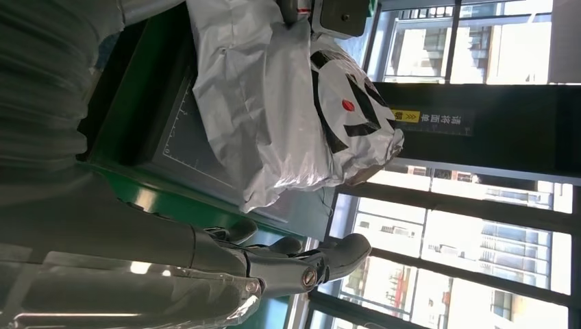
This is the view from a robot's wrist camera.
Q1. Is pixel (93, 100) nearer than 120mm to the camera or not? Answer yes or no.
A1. no

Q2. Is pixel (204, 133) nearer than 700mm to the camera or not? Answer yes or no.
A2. yes

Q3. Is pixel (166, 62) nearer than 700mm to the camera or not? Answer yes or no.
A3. yes

